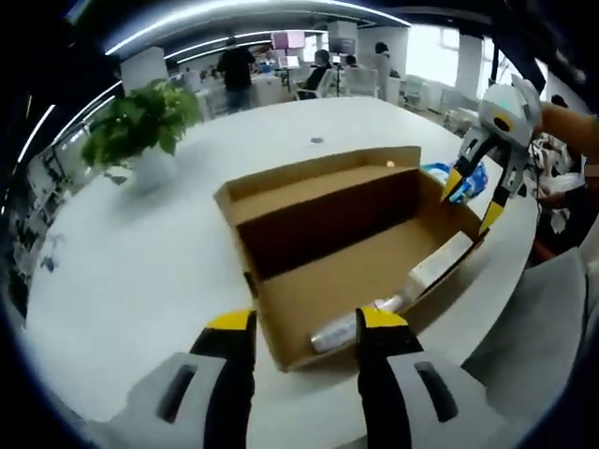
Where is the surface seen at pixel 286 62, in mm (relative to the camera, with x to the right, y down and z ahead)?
(-338, -2724, 2528)

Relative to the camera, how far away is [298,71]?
2.965m

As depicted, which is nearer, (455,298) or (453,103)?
(455,298)

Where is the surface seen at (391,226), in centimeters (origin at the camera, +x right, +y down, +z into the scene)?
(13.9, 0.7, 30.4)

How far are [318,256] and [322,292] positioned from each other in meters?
0.054

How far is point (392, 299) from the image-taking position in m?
0.200

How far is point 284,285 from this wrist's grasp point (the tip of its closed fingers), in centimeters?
12.6

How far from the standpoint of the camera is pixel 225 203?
9.18 inches

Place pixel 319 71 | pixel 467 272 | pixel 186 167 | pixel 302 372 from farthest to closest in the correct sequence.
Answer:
pixel 319 71 → pixel 186 167 → pixel 467 272 → pixel 302 372

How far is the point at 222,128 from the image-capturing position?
0.704 metres

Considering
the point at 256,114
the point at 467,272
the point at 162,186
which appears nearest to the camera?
the point at 467,272

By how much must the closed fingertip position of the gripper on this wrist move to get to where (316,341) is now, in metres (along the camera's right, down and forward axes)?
(0.013, 0.068, 0.046)

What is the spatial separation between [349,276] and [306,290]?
59 millimetres

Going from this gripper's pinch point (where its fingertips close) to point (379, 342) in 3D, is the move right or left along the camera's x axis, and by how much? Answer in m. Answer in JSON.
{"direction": "right", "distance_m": 0.036}

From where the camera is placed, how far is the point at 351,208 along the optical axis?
26.3 centimetres

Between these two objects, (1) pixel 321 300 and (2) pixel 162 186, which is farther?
(2) pixel 162 186

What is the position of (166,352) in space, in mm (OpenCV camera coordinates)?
(-187, 172, 170)

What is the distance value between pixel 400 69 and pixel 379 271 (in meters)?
5.376

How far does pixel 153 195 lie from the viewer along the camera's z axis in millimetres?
411

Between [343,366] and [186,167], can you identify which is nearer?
[343,366]

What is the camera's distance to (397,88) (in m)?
3.196

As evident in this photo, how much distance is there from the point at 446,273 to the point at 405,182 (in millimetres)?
158

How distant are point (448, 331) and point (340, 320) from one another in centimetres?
15.6

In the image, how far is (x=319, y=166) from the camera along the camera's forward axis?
381mm

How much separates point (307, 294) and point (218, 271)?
0.133 meters

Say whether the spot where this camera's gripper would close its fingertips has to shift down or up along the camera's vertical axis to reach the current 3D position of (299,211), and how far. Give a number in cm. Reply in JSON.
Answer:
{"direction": "up", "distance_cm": 6.3}

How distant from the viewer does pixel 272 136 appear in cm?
58.7
